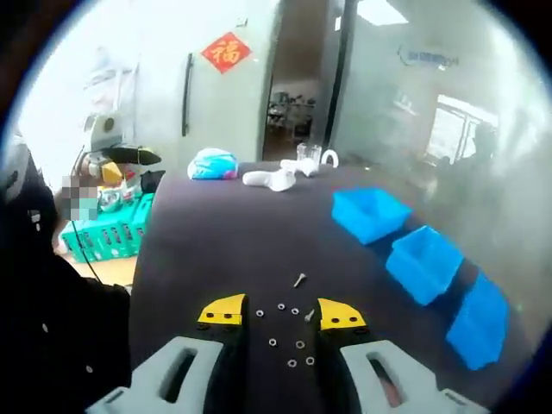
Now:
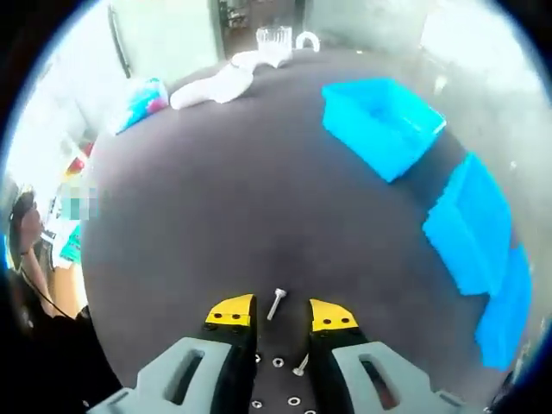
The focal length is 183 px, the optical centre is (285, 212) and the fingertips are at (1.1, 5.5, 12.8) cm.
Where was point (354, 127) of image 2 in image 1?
[347, 214]
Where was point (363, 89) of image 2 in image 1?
[358, 195]
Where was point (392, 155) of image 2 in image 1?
[368, 230]
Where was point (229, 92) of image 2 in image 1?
[280, 186]
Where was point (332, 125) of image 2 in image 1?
[336, 215]
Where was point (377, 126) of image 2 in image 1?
[363, 215]
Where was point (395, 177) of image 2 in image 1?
[369, 242]
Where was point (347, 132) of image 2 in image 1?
[345, 218]
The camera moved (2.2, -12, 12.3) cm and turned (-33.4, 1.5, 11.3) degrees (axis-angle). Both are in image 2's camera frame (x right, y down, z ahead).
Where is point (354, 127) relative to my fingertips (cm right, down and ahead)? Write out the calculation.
Same point in image 1: (347, 214)
Lens distortion: too large to triangulate
Estimated depth ≈ 16.6 cm
Right of the camera ≈ 7.1 cm
Down from the camera ≈ -8.9 cm
From the fingertips = (right, down, depth) - fingertips = (7.1, -8.9, 16.6) - (1.1, 5.5, 12.8) = (6.0, -14.4, 3.8) cm
Would the fingertips close on that exact spot? no
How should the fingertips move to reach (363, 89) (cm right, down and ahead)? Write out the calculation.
Same point in image 1: (358, 195)
Lens distortion: too large to triangulate
Estimated depth ≈ 18.7 cm
Right of the camera ≈ 10.3 cm
Down from the camera ≈ -16.4 cm
From the fingertips = (right, down, depth) - fingertips = (10.3, -16.4, 18.7) - (1.1, 5.5, 12.8) = (9.2, -21.9, 5.9) cm
Would the fingertips close on that exact spot? no
